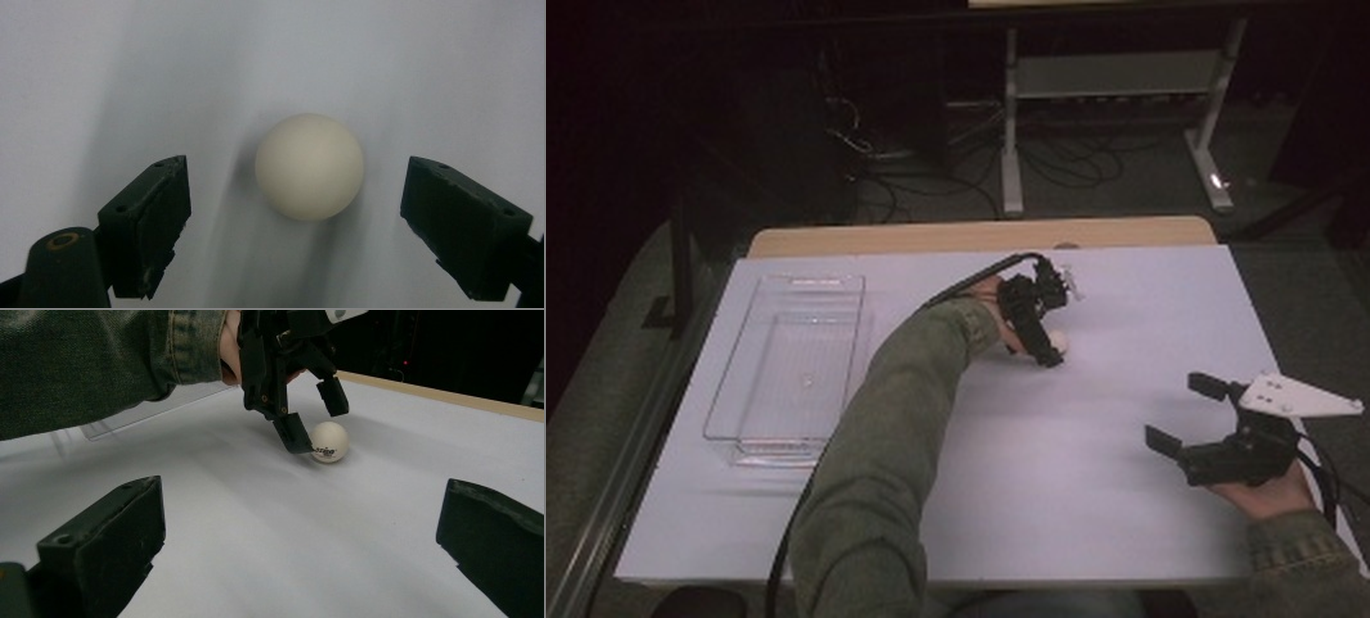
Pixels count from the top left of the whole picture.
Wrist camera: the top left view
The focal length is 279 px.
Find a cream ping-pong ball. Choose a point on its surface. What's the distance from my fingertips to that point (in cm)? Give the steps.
Where the fingertips would meet: pixel (297, 170), depth ≈ 11.2 cm
Cream ping-pong ball: pixel (309, 167), depth ≈ 9.1 cm
Ahead = object depth − fingertip depth = 9.1 − 11.2 = -2.1 cm
Right of the fingertips ≈ 0.2 cm
Down from the fingertips ≈ -0.2 cm
Straight-line distance = √(ahead² + right² + down²) = √((-2.1)² + 0.2² + (-0.2)²) = 2.1 cm
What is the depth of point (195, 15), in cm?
14.3
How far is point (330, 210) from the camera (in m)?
0.10
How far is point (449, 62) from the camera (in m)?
0.13
